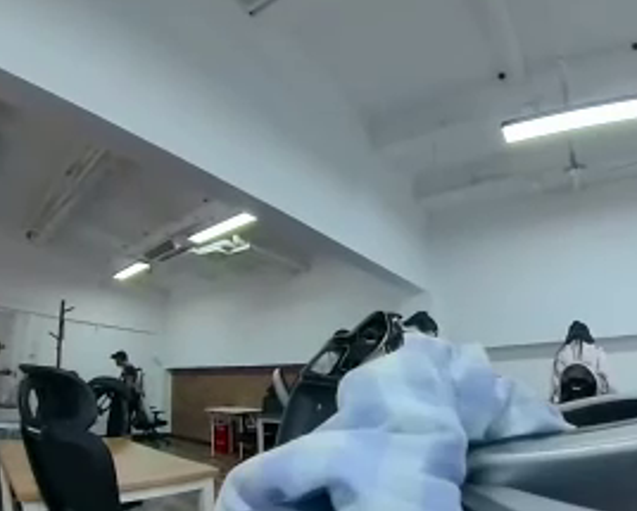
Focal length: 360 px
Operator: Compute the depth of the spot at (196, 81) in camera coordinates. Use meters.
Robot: The depth of the spot at (196, 81) is 1.87m.
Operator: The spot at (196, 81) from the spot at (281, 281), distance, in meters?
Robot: The real-world distance between the spot at (196, 81) and the spot at (281, 281) is approximately 3.62m.
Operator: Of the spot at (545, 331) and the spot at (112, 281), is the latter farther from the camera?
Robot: Yes
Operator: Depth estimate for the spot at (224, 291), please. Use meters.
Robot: Measured from the camera, the spot at (224, 291) is 5.86m away.
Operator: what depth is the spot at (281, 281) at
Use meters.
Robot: The scene depth at the spot at (281, 281) is 5.26m.
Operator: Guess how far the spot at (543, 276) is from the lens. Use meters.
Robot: The spot at (543, 276) lies at roughly 3.10m from the camera.
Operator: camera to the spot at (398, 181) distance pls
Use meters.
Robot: The camera's distance to the spot at (398, 181) comes out to 3.54m.
